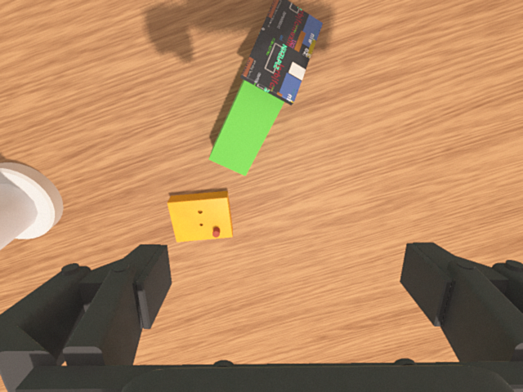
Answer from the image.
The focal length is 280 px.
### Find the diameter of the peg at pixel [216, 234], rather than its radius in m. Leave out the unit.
0.009

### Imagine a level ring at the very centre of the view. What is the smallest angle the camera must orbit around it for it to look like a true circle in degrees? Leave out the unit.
26

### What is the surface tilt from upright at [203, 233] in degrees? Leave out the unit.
90

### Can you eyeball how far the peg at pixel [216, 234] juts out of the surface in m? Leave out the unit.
0.009

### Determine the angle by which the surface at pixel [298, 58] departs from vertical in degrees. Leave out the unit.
53

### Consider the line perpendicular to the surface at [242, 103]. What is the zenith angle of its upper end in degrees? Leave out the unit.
0

